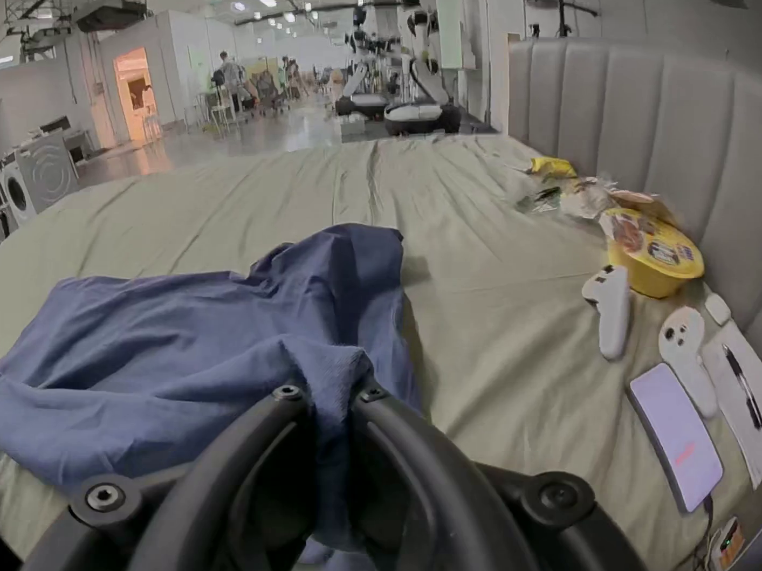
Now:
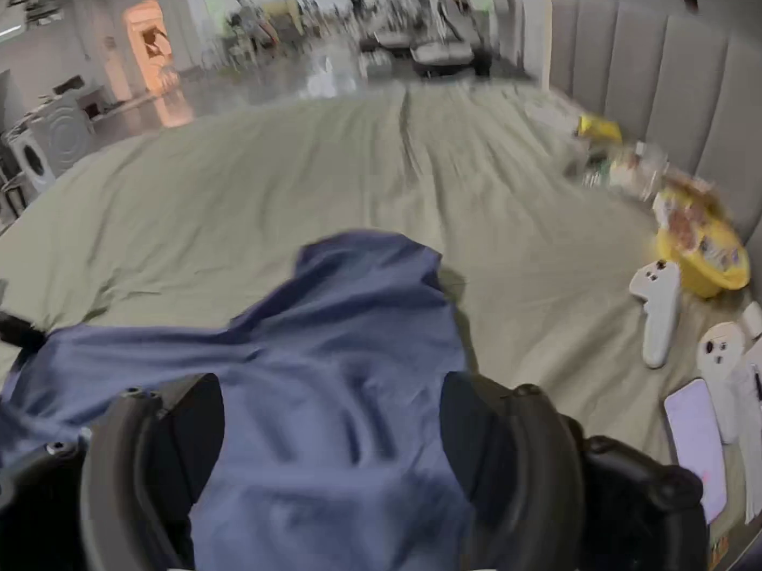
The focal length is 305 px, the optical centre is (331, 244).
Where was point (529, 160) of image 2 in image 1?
[484, 197]
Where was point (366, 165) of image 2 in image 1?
[335, 206]
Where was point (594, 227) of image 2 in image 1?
[545, 247]
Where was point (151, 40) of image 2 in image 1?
[137, 91]
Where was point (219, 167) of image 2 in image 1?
[201, 208]
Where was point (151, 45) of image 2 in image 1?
[136, 96]
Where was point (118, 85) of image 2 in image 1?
[103, 132]
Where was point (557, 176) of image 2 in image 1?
[509, 207]
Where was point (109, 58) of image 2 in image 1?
[96, 103]
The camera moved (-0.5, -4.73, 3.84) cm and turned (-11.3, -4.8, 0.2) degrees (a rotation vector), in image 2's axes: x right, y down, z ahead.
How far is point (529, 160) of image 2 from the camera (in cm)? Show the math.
In image 1: (484, 197)
Lens distortion: too large to triangulate
Depth by eye ~ 43.9 cm
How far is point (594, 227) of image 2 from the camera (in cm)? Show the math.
In image 1: (545, 247)
Lens distortion: too large to triangulate
Depth by eye ~ 30.9 cm
